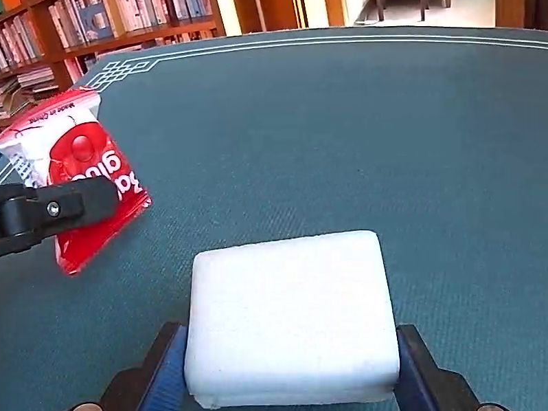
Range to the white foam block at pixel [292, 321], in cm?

11.1 centimetres

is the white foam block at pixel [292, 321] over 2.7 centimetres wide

yes

